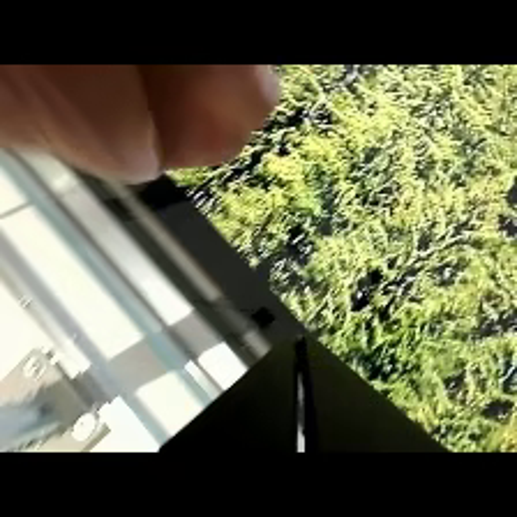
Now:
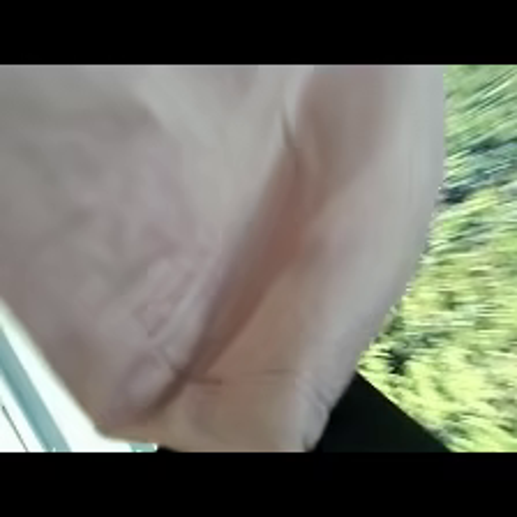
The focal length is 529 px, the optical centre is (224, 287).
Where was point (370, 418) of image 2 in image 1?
on the gripper
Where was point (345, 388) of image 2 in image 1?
on the gripper
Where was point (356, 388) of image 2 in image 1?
on the gripper
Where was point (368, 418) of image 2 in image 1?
on the gripper
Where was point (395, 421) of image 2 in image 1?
on the gripper
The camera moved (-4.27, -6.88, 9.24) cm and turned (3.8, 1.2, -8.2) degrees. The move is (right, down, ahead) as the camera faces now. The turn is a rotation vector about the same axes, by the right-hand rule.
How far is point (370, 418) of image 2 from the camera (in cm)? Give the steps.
Same point in image 1: it moves with the camera, so can't triangulate
Depth ~ 10.8 cm
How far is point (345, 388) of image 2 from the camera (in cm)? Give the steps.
Same point in image 1: it moves with the camera, so can't triangulate
Depth ~ 12.3 cm
